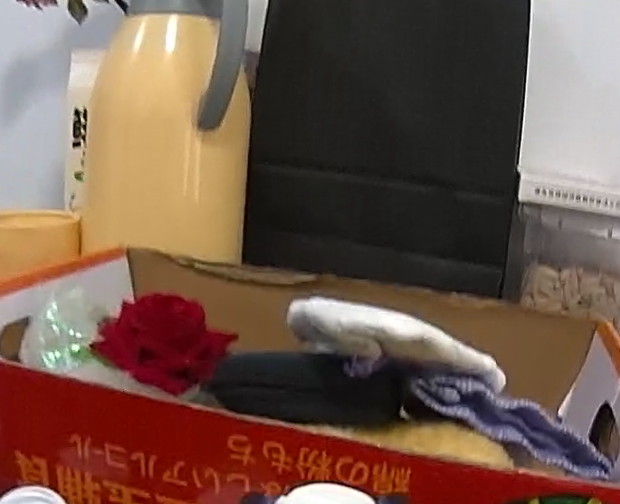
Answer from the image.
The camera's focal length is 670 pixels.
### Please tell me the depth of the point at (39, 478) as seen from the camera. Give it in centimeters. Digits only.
24

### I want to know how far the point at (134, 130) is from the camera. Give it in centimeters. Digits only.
52

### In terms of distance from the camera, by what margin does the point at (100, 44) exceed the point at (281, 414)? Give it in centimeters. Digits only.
58

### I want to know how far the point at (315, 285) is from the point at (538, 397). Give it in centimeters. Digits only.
16

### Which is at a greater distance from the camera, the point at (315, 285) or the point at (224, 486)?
point at (315, 285)

